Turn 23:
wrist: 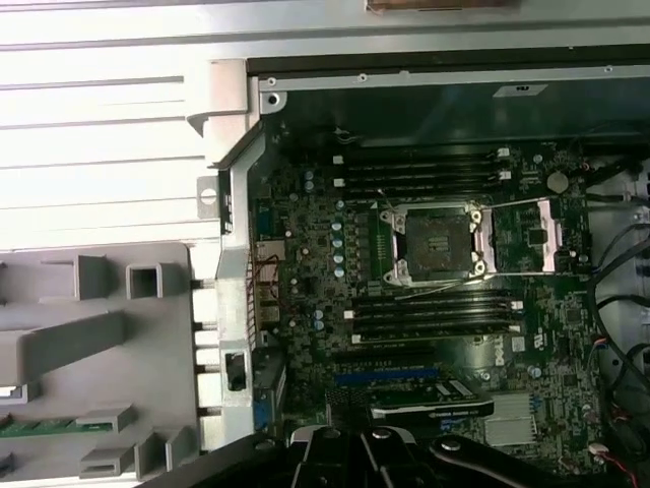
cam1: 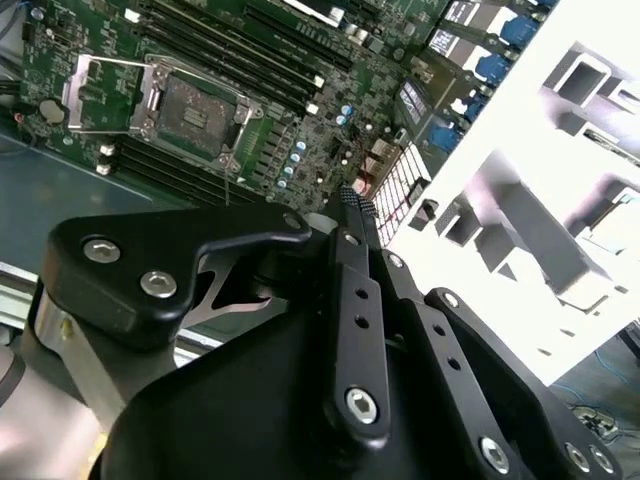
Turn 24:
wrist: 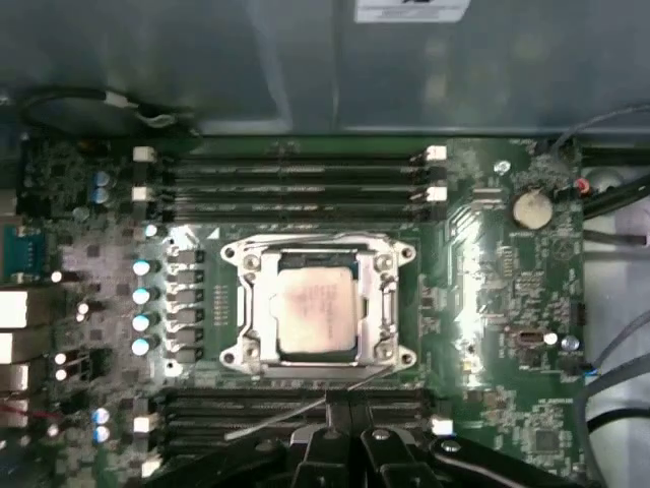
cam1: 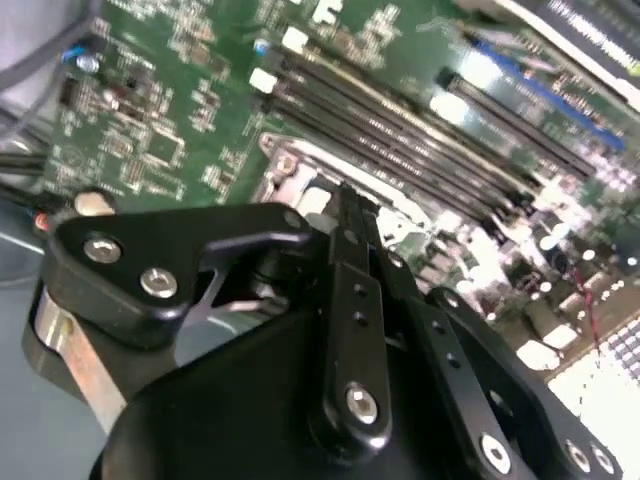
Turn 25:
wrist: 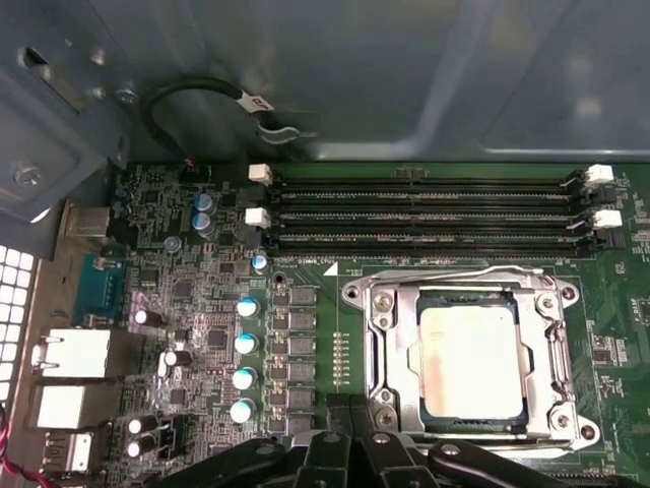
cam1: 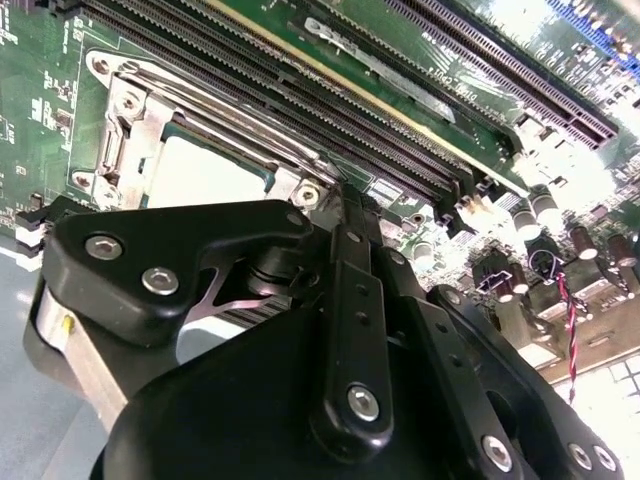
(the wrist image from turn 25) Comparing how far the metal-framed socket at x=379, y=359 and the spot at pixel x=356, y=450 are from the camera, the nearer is the spot at pixel x=356, y=450.
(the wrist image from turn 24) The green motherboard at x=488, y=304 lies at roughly 8.5 in from the camera.
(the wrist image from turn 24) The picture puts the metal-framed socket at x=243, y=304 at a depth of 8.3 in.
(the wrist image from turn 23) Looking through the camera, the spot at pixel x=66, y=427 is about 13.7 in away.
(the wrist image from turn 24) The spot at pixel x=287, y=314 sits 8.1 in from the camera.
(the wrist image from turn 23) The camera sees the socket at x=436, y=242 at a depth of 14.4 in.
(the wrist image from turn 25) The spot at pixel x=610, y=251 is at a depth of 7.1 in.
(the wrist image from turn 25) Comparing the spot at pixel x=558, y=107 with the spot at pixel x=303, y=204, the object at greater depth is the spot at pixel x=303, y=204.
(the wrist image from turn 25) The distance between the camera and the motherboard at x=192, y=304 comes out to 6.9 in.
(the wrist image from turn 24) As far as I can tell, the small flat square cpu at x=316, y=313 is 8.1 in from the camera.
